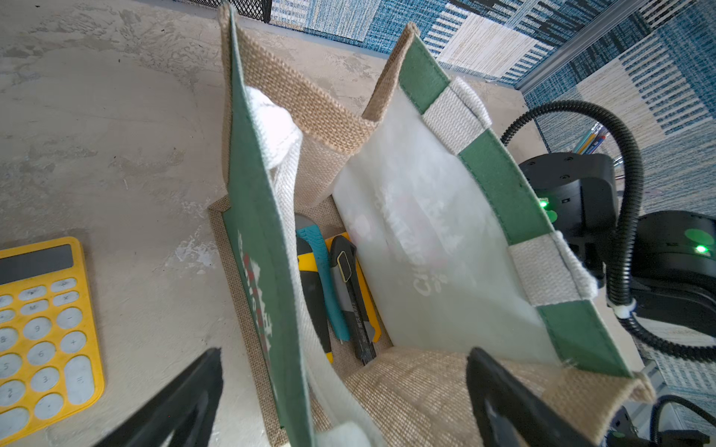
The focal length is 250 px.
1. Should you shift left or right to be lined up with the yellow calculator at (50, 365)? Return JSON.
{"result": "left"}
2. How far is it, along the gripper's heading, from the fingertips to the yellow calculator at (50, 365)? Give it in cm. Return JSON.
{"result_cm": 6.8}
